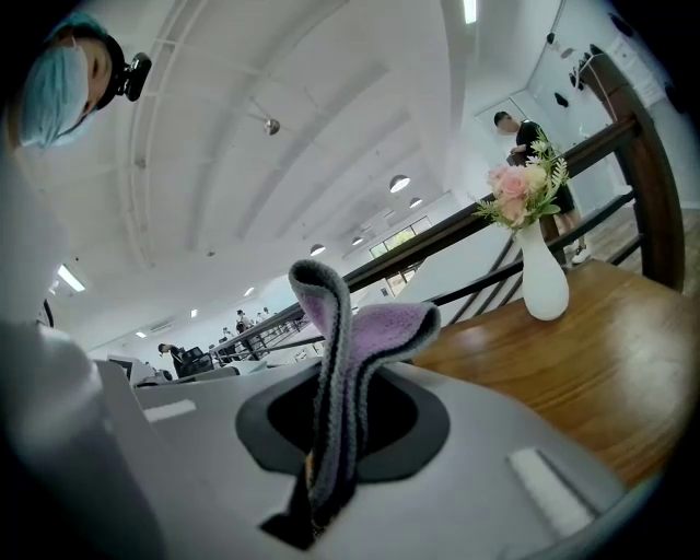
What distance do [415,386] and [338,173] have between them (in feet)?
16.155

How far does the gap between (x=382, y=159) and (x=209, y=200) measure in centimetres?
436.8

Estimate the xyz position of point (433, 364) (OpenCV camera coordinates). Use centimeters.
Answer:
(23.4, 23.7, 39.5)

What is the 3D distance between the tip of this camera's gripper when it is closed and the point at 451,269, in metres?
2.128

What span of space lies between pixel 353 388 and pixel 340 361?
1.5 cm

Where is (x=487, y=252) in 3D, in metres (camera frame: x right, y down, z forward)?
(1.631, -0.301, 1.606)

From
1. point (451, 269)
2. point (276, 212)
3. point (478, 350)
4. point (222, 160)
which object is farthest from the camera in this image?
point (276, 212)

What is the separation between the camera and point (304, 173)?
11.975ft

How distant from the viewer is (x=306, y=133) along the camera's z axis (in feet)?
8.775

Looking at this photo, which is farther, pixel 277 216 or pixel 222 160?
pixel 277 216

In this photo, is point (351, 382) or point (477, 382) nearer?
point (351, 382)

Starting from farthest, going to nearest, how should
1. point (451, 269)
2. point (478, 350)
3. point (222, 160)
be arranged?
point (222, 160), point (451, 269), point (478, 350)

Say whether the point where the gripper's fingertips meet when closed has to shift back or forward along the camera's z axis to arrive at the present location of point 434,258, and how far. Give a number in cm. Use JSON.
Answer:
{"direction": "forward", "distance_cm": 187.6}

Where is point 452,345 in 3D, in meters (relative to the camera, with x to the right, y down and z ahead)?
(0.309, 0.199, 0.427)

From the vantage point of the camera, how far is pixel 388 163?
410.3 cm

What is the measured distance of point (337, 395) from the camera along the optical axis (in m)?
0.070

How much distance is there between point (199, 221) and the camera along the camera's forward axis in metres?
3.035

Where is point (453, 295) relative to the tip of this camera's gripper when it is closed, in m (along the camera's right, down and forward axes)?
(0.406, 0.015, 0.461)

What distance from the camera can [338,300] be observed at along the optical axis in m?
0.092

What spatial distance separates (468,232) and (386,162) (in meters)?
4.770

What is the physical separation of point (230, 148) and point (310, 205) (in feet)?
9.303

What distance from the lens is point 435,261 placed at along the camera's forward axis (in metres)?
1.962

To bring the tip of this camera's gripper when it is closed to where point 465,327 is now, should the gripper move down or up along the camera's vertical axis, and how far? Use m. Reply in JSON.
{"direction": "down", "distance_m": 0.105}

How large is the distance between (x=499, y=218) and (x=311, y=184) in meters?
4.687

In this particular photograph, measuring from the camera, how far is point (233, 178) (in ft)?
8.982

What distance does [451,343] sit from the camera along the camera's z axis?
0.434 meters

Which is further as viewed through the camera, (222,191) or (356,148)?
(356,148)
